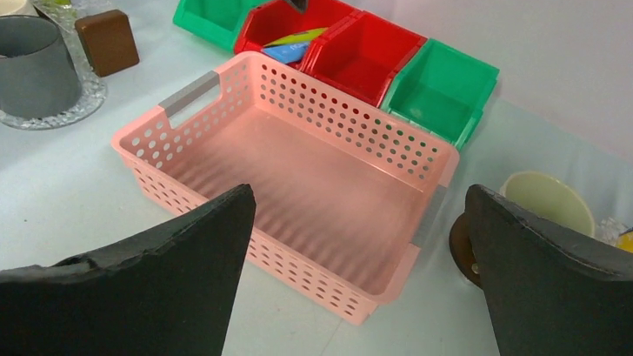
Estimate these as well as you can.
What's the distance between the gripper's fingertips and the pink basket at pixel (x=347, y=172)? 32.1 centimeters.
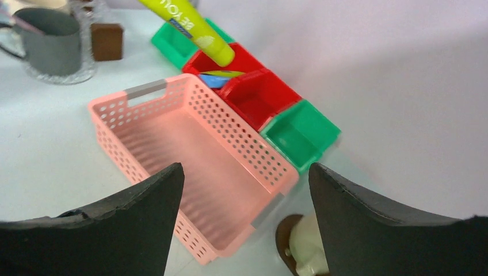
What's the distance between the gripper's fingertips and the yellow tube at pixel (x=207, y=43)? 21.1 centimeters.
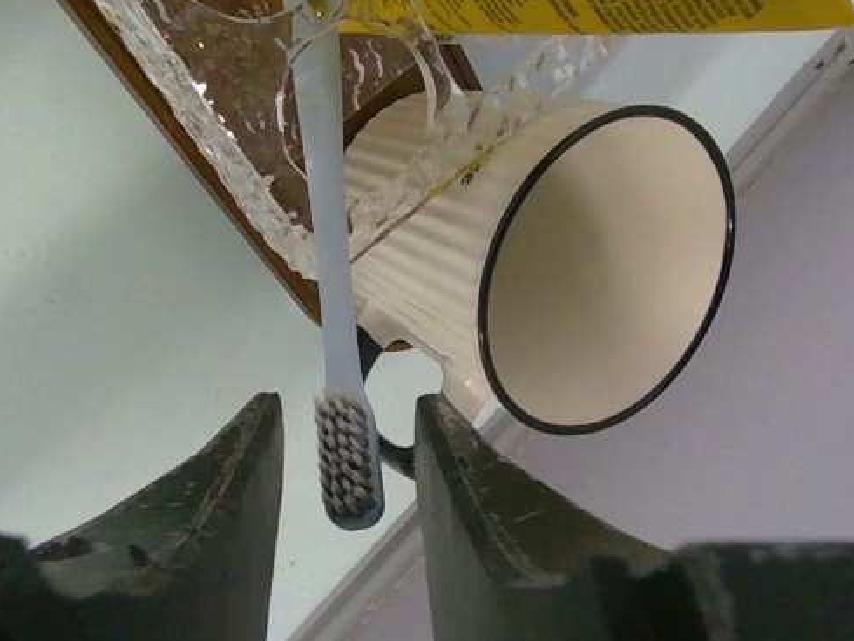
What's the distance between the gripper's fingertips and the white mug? 9.8 centimeters.
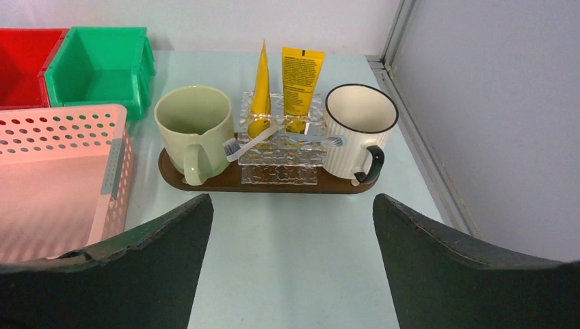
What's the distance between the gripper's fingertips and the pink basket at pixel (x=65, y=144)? 40.3 centimeters.
